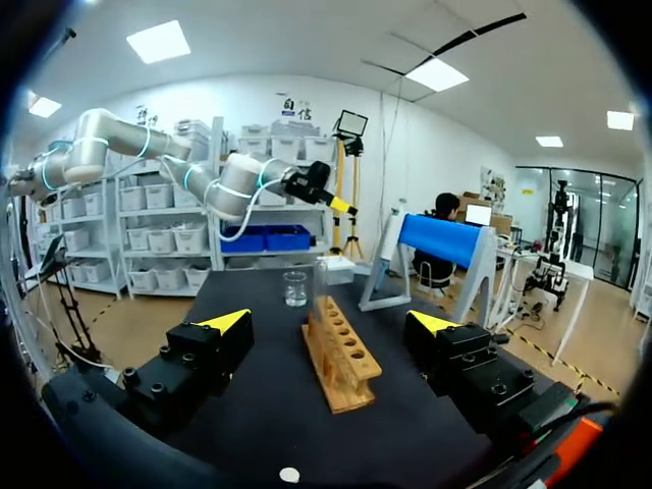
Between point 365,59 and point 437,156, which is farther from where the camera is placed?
point 437,156

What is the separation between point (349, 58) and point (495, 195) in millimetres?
4086

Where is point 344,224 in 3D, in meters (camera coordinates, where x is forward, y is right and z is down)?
(2.652, 0.180, -0.163)

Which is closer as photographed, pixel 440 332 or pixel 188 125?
pixel 440 332

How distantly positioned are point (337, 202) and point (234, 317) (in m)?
0.41

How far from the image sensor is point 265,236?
6.254ft

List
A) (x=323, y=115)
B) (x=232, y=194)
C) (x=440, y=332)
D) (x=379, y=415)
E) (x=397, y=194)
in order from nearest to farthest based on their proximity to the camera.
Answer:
(x=440, y=332)
(x=379, y=415)
(x=232, y=194)
(x=323, y=115)
(x=397, y=194)

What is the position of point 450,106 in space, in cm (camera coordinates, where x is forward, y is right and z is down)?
(251.7, 189.1, -206.0)

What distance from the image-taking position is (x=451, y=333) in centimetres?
7.1

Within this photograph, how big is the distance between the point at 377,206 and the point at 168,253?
2519mm

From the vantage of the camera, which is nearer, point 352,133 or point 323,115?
point 352,133

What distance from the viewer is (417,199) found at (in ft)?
9.83

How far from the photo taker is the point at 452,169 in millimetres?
3145

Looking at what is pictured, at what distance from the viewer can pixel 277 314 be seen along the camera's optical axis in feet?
1.73

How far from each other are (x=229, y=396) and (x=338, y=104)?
2.93m

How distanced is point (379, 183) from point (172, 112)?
289.1 centimetres

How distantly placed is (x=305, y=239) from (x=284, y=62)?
2.06m

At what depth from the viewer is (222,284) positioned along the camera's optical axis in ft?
2.19

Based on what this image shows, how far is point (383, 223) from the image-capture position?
2860mm

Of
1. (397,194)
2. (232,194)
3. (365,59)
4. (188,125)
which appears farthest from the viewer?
(397,194)

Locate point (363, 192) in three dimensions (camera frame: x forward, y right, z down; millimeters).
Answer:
(2693, 421, -586)

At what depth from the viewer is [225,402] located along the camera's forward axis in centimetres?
23.3

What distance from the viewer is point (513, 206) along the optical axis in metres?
4.04
